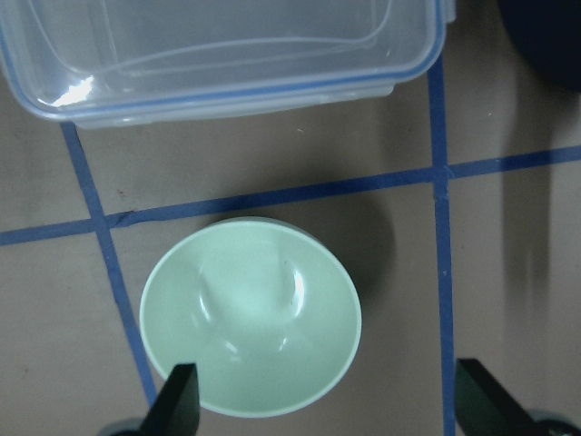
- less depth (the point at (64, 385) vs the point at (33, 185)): point at (33, 185)
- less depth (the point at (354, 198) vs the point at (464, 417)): point at (464, 417)
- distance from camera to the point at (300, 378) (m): 0.29
